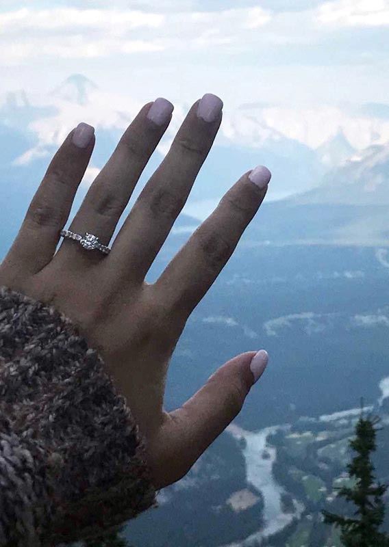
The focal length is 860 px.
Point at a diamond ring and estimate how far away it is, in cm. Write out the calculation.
Location: (86, 241)
Edge pixels: (60, 231), (110, 249)
Apparent size = √((110 - 60)² + (249 - 231)²) = 53 px
True size ≈ 2.0 cm
Depth = focal length · true size / apparent size = 860 · 2.0 / 53 = 32.5 cm
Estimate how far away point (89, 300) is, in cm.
32.1
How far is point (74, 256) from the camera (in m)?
0.326
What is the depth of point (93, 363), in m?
0.310
